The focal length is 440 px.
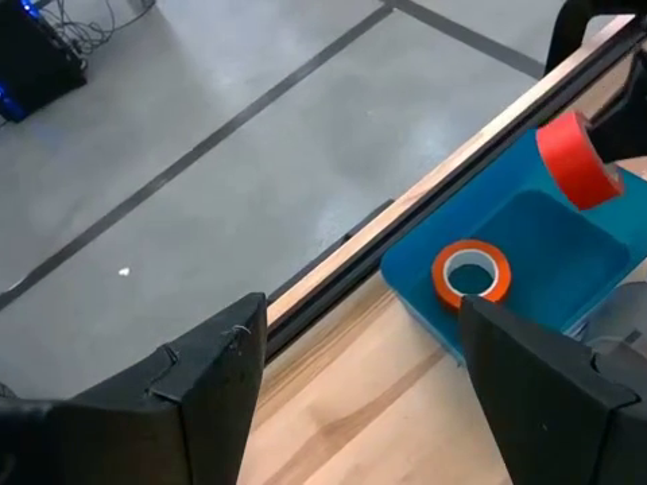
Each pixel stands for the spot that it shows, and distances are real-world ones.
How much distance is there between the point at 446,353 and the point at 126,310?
144.3 cm

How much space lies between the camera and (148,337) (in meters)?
1.464

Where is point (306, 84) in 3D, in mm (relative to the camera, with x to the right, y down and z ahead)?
(-72, -684, 1888)

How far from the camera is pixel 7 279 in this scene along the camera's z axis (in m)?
1.782

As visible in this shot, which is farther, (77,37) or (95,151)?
(77,37)

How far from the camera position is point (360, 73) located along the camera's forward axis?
1834 mm

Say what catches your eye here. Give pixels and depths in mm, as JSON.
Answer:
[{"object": "blue plastic bin", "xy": [525, 229], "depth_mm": 383}]

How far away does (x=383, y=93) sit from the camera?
5.704 feet

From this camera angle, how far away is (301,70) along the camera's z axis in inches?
76.61

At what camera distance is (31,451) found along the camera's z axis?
35 millimetres

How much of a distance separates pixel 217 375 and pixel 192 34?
8.598ft

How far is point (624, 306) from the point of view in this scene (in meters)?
0.289

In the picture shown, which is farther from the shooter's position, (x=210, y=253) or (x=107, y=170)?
(x=107, y=170)

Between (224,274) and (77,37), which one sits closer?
(224,274)

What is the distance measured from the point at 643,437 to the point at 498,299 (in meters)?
0.301

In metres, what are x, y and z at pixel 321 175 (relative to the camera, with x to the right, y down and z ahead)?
(-0.007, -0.246, 1.616)

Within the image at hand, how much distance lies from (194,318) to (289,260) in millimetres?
369

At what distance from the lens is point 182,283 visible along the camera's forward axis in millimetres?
1537
